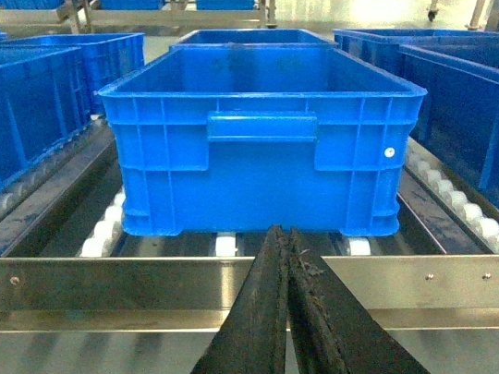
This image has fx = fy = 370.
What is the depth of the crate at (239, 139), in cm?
37.0
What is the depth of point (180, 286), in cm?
36.8
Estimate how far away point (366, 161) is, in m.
0.378
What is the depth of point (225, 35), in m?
1.089
